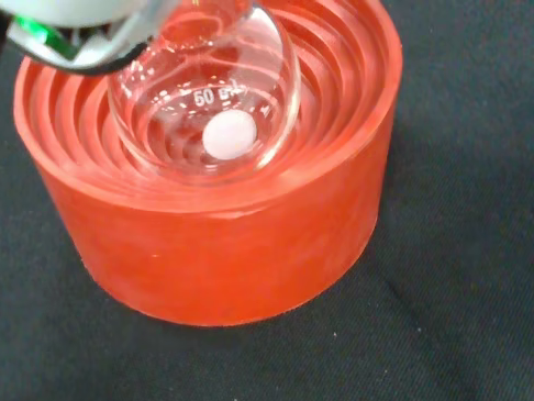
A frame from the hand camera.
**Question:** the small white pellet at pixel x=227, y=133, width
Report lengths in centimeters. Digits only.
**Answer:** 1.3

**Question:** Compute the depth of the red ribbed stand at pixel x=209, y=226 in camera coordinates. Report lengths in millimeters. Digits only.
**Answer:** 144

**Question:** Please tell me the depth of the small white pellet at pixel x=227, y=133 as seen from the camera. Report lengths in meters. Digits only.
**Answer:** 0.156

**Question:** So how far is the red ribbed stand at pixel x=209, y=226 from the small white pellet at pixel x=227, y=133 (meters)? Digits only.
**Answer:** 0.025

